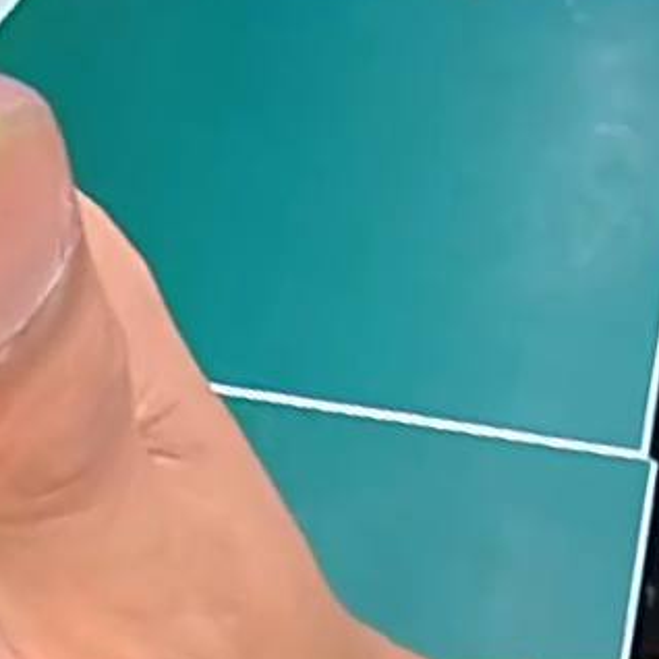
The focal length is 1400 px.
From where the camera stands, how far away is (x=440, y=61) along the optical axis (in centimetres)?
65.6

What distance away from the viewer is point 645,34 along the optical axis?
654 mm

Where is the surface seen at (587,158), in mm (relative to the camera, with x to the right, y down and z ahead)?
(108, -72, 585)

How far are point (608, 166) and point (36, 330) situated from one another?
500mm

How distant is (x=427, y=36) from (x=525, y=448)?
0.865ft

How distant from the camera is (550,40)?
655 mm

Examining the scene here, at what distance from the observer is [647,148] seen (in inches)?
23.11

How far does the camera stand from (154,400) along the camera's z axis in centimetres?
15.1

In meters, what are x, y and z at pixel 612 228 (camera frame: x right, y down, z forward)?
(0.114, -0.040, 0.561)

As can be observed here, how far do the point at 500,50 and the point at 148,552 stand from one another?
56.0 cm

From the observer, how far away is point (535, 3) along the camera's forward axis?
2.226 ft

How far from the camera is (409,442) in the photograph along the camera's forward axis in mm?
488

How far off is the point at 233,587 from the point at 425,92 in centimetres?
52.9

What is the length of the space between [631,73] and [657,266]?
0.375ft

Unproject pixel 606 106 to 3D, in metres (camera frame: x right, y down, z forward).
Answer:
(0.122, -0.098, 0.610)

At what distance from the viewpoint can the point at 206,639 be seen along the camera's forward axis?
135mm

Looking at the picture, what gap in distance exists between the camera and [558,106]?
24.18 inches
